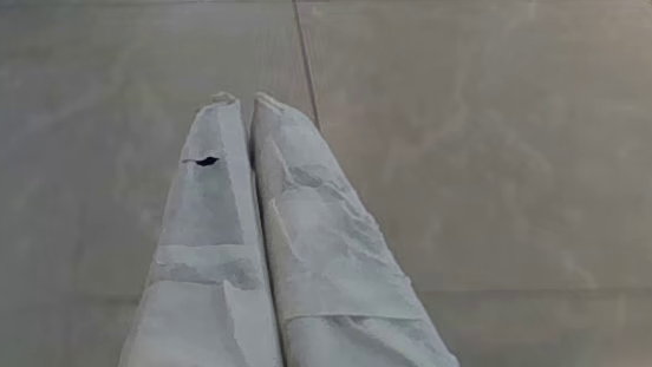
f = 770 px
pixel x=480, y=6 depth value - 137 centimeters
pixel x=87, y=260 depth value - 90 centimeters
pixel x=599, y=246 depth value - 102 centimeters
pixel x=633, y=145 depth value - 116 centimeters
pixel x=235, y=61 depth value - 120 centimeters
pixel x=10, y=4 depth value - 125 centimeters
